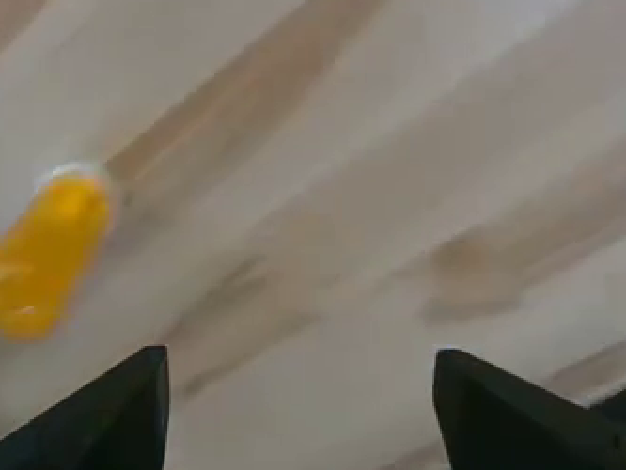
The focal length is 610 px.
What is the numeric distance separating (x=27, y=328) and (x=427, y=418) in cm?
16.8

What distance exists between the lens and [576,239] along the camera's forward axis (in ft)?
0.721

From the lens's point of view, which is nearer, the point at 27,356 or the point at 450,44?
the point at 450,44

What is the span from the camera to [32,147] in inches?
7.49

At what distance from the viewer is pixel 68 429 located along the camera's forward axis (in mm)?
70

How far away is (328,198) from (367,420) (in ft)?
0.340

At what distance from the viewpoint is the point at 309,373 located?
241 mm

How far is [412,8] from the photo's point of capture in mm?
180

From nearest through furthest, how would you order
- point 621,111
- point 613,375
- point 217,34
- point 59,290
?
point 59,290
point 217,34
point 621,111
point 613,375

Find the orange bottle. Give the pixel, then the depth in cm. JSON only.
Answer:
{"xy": [42, 256], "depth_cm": 15.8}

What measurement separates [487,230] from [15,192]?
16.1cm

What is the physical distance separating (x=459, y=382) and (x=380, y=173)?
0.114 m

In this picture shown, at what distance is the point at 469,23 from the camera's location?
183 millimetres

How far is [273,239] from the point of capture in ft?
0.694

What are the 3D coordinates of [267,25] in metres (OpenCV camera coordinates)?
(-0.014, -0.061, 0.179)

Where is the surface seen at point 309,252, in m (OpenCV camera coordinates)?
(-0.002, 0.006, 0.215)

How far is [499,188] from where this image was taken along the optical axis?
0.209m

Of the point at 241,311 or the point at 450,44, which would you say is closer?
the point at 450,44
